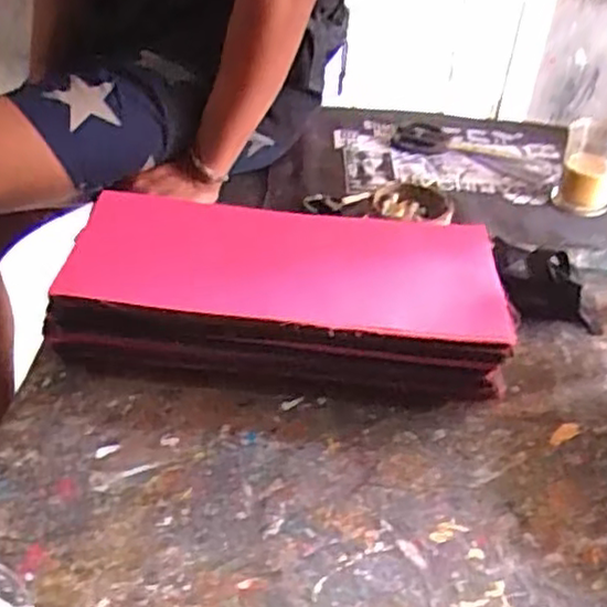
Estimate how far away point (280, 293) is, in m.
0.604
